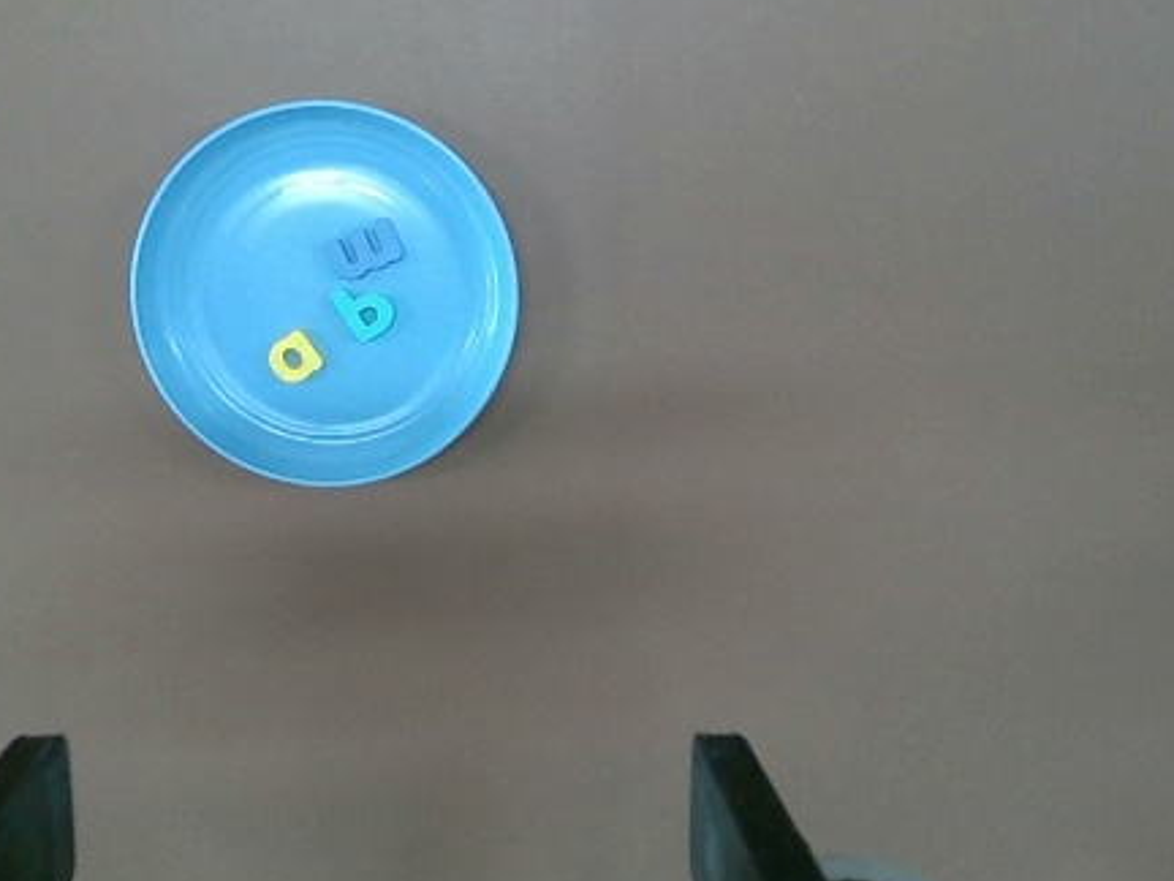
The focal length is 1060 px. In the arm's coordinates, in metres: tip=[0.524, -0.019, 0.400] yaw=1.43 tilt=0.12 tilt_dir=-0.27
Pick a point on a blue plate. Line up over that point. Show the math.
Blue plate: pixel (229, 210)
Going straight down, the gripper lands at: (443, 320)
Gap right in the image ~ -0.110 m
Gap up in the image ~ 0.060 m
Image right, in the arm's axes = (cos(yaw), sin(yaw)) = (cos(1.43), sin(1.43)) = (0.140, 0.990)
Image up, in the arm's axes = (-sin(yaw), cos(yaw)) = (-0.990, 0.140)
Move = gap right * image right + gap up * image up = -0.110 * (0.140, 0.990) + 0.060 * (-0.990, 0.140) = (-0.075, -0.100) m
New position = tip + move = (0.524, -0.019) + (-0.075, -0.100) = (0.449, -0.119) m
Length of the move = sqrt((-0.075)**2 + (-0.100)**2) = 0.125 m
Lined up before moving (within 0.02 m)? 0.125 >= 0.02, so no
